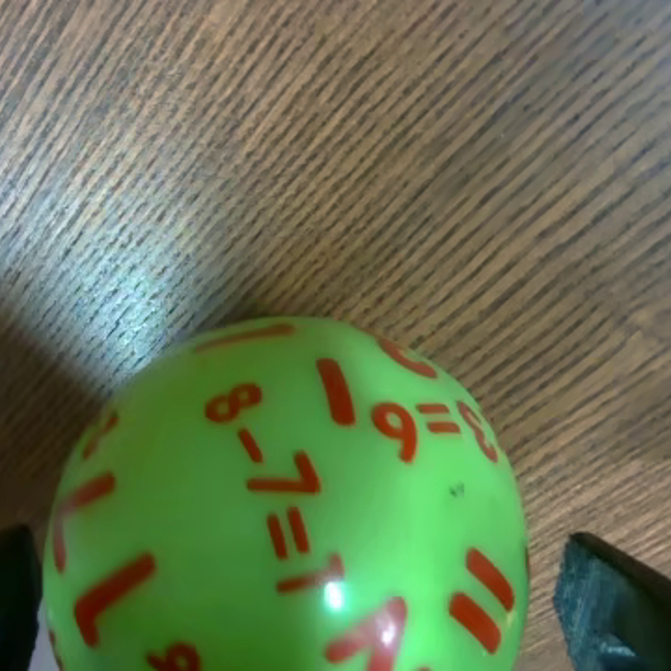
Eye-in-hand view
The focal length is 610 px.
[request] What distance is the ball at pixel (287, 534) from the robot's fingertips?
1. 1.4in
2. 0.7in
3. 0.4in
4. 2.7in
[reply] 1.
